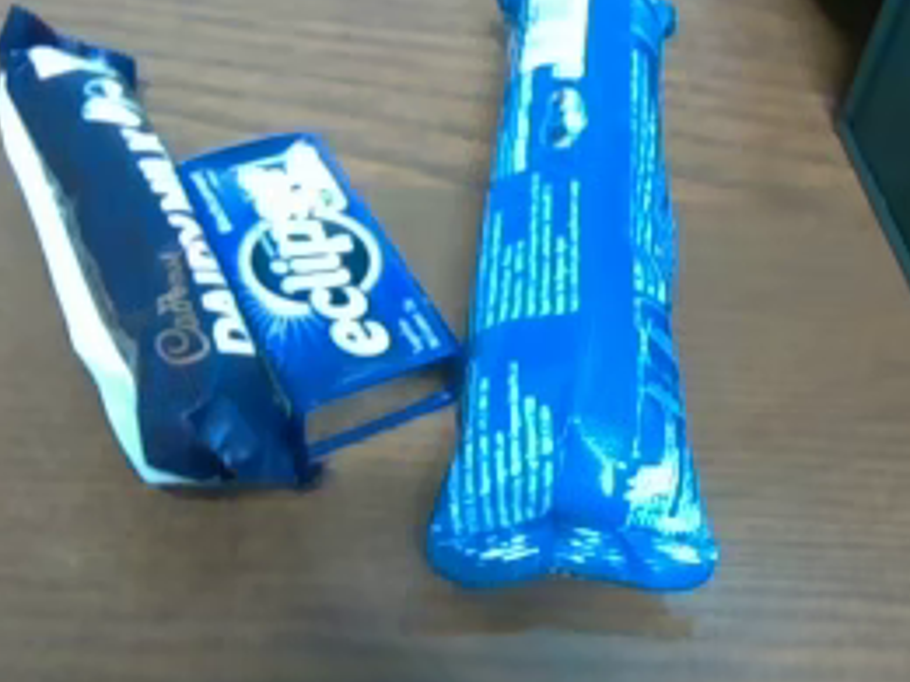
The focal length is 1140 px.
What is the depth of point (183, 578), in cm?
22.7
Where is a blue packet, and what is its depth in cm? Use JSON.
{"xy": [568, 491], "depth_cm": 22.1}
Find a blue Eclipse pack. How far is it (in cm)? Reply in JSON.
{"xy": [337, 306], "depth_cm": 24.8}
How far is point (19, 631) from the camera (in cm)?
21.5
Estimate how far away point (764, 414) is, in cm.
27.8
